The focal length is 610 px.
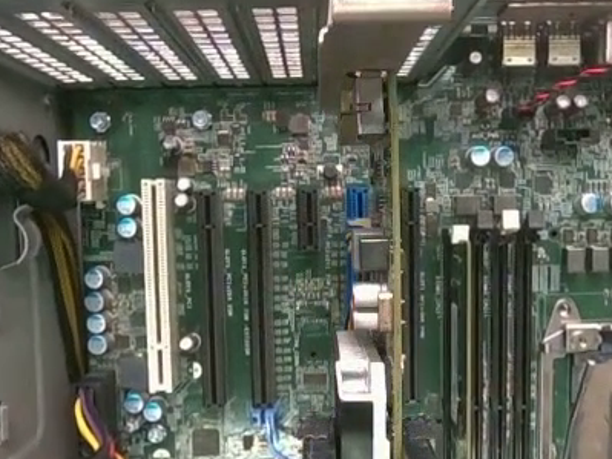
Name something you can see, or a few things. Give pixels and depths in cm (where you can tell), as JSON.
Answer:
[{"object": "gpu", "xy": [365, 399], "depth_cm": 13.1}, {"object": "pale silver bracket", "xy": [368, 9]}, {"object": "motherboard", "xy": [253, 169], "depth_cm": 25.4}]

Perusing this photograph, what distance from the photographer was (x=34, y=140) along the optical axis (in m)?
0.24

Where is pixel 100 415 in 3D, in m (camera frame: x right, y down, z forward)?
(-0.080, 0.072, 0.235)

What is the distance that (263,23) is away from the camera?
0.17m

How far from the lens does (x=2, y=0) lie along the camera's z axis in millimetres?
150

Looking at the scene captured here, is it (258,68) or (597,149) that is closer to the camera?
(258,68)

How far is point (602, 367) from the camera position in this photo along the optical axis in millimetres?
250

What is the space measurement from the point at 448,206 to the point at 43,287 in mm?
166

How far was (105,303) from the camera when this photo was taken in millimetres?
254

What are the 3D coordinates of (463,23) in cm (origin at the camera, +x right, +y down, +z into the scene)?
(4.6, -5.9, 17.5)

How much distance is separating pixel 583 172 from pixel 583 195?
0.01m

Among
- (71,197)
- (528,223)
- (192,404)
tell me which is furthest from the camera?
(192,404)

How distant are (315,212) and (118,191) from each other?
0.08 meters

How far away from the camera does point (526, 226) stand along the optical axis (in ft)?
0.77

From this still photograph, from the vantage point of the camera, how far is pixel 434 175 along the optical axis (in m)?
0.25

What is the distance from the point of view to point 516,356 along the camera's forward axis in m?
0.25

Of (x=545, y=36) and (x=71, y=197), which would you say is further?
(x=545, y=36)

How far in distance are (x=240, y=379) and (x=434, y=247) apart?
100 mm
